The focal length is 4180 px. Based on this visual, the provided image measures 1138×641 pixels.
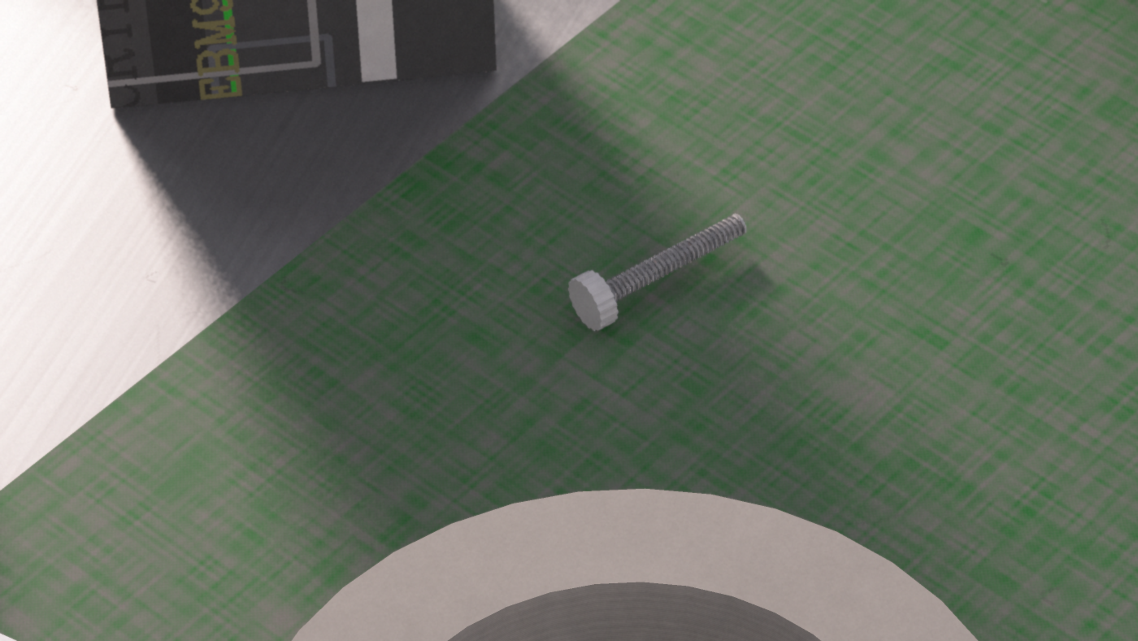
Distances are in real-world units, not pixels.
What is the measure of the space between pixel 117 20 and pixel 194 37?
1.4 cm

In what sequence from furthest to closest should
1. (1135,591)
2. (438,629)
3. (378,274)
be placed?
(378,274), (1135,591), (438,629)

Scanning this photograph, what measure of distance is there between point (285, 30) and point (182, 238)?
1.66 inches

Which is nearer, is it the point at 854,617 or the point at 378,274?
the point at 854,617

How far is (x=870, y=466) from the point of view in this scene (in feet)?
2.210

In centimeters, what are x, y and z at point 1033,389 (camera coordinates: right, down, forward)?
(7.6, 1.1, 68.5)

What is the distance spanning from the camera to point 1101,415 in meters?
0.680

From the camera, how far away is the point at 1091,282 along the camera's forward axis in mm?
701

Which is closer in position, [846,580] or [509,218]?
[846,580]

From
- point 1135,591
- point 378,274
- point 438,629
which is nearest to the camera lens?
point 438,629

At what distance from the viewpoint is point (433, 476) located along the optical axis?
674 millimetres

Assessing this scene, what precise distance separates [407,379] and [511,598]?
0.331 feet

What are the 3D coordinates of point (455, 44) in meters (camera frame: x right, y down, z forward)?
(-0.020, -0.048, 0.733)

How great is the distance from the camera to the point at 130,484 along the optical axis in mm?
674

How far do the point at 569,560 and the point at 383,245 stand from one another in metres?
0.125

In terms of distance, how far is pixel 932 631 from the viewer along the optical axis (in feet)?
1.930

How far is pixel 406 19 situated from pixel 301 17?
1.8 cm

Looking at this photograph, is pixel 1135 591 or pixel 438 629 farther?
pixel 1135 591

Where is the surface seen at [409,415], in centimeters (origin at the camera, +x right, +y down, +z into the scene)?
(-2.6, 1.5, 68.3)

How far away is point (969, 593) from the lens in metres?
0.655

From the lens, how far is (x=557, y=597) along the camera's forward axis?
23.45 inches

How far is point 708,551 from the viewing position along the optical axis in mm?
599

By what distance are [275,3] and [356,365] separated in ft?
0.232
